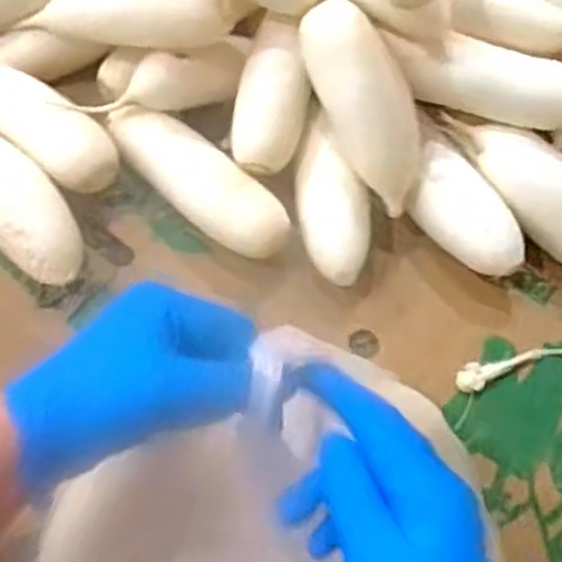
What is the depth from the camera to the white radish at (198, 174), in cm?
66.9
